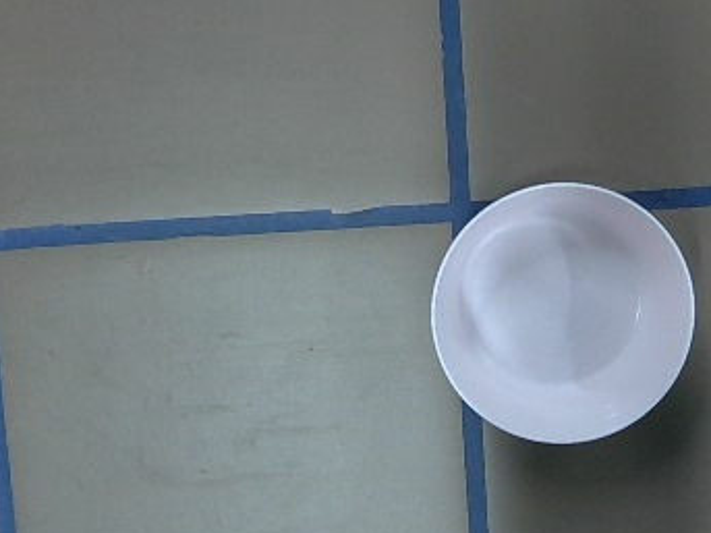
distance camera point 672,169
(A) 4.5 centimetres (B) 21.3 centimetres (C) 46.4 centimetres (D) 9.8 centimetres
C
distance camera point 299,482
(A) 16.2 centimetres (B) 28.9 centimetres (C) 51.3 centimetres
C
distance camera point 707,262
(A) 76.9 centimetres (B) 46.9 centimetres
B
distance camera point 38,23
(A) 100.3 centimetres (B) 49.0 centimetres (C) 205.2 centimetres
B
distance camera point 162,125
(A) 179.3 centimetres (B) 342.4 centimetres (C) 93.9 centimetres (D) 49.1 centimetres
D
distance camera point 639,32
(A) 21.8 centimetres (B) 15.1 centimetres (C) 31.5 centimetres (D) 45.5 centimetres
D
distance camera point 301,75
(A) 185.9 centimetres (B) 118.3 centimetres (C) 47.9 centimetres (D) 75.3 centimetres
C
